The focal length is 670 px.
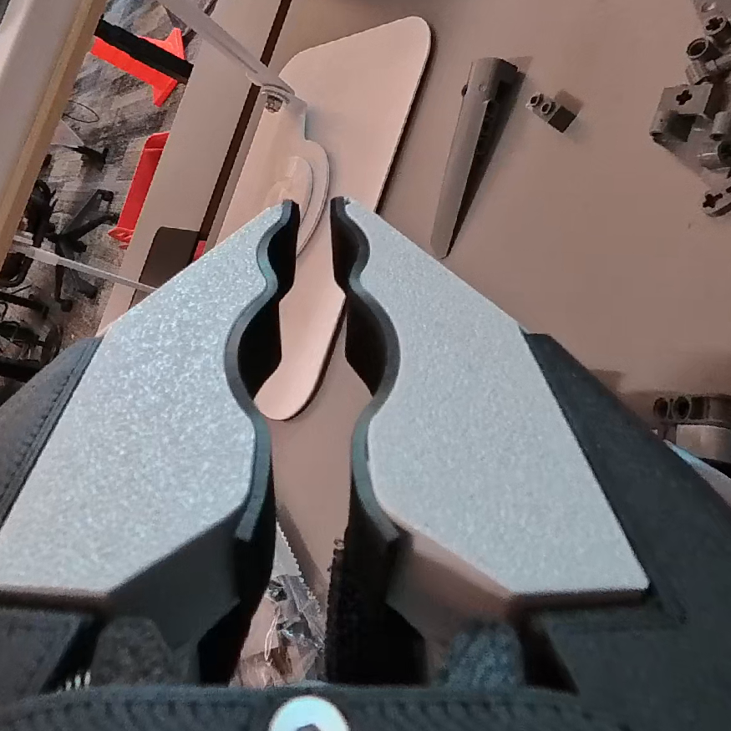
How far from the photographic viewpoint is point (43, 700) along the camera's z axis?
2.13 inches

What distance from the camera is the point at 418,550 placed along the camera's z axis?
2.80 inches

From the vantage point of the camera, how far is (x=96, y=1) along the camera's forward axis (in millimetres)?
261

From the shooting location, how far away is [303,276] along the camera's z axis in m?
0.36

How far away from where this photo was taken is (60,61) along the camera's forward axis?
0.852 ft

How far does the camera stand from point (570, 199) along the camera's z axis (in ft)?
0.80
